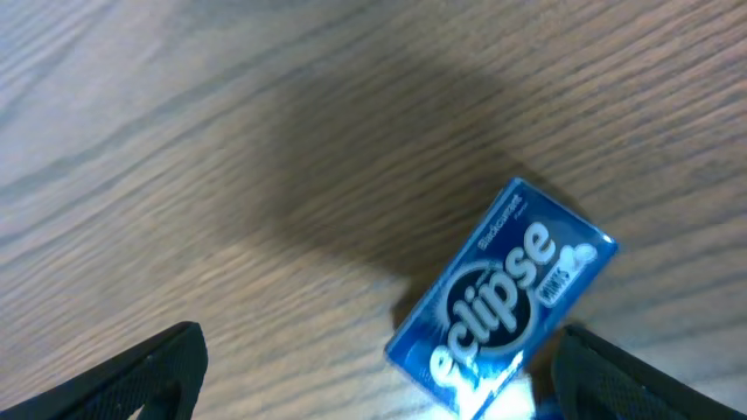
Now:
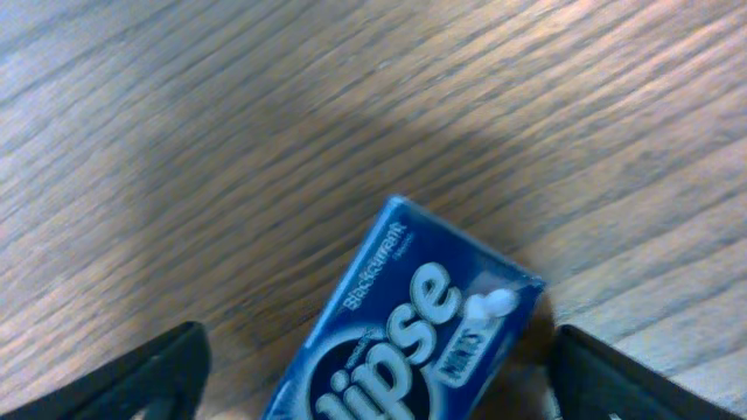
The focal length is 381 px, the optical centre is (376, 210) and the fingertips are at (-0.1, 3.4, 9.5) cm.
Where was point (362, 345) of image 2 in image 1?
[486, 272]
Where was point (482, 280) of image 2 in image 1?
[573, 237]
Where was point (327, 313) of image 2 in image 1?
[465, 249]
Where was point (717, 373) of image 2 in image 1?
out of view
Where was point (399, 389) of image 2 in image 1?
[509, 302]
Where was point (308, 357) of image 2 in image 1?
[450, 276]
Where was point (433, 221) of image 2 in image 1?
[543, 195]
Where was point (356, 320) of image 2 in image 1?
[484, 256]
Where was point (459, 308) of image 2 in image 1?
[555, 254]
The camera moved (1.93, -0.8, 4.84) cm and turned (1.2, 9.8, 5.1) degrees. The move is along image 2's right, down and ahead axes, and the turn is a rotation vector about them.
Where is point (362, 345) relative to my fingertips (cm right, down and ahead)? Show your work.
Same point in image 1: (486, 272)
Lens distortion: small
With the camera's turn undone = (486, 272) rotated by (-1.2, -9.8, -5.1) degrees = (424, 271)
Disparity in y = 271 - 345 = -74 px
Pixels from centre = 271 - 210 = 61 px
Depth = (focal length * move down - pixels from centre * move ahead) / disparity = (381 * (-0.8) - 61 * 4.84) / (-74) = (-304.8 - 295.24) / (-74) = -600.04 / (-74) = 8.1 cm
Right of the camera = (x - centre x) * depth / focal length = (362 - 376) * 8.1 / 381 = -0.3 cm
Down from the camera = (y - centre y) * depth / focal length = (345 - 210) * 8.1 / 381 = 2.9 cm
From the fingertips = (right, down, depth) - fingertips = (-0.3, 2.9, 8.1) - (-0.1, 3.4, 9.5) = (-0.2, -0.5, -1.4) cm
Between the fingers? maybe
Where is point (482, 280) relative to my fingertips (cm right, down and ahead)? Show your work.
Same point in image 1: (573, 237)
Lens distortion: small
With the camera's turn undone = (573, 237) rotated by (-1.2, -9.8, -5.1) degrees = (498, 229)
Disparity in y = 229 - 280 = -51 px
Pixels from centre = 229 - 210 = 19 px
Depth = (focal length * move down - pixels from centre * move ahead) / disparity = (381 * (-0.8) - 19 * 4.84) / (-51) = (-304.8 - 91.96) / (-51) = -396.76 / (-51) = 7.8 cm
Right of the camera = (x - centre x) * depth / focal length = (482 - 376) * 7.8 / 381 = 2.2 cm
Down from the camera = (y - centre y) * depth / focal length = (280 - 210) * 7.8 / 381 = 1.4 cm
From the fingertips = (right, down, depth) - fingertips = (2.2, 1.4, 7.8) - (-0.1, 3.4, 9.5) = (2.3, -2.0, -1.7) cm
Between the fingers? no
